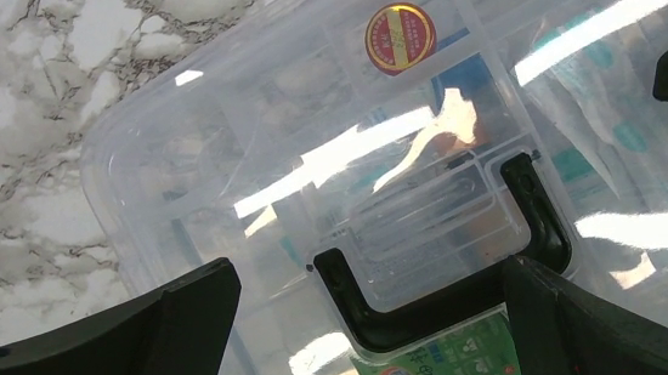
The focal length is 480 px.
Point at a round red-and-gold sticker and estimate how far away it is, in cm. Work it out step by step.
Pixel: (401, 38)
Edges: (368, 52), (430, 19)
Size in pixels = sqrt((430 - 368)^2 + (52 - 19)^2) = 70 px
Physical size ≈ 2.3 cm
Distance = focal length * physical size / size in pixels = 480 * 2.3 / 70 = 15.8 cm
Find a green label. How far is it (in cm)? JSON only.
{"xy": [470, 362], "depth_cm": 16.3}
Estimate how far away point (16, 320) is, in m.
0.346
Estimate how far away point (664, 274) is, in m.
0.151
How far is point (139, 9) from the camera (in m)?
0.307
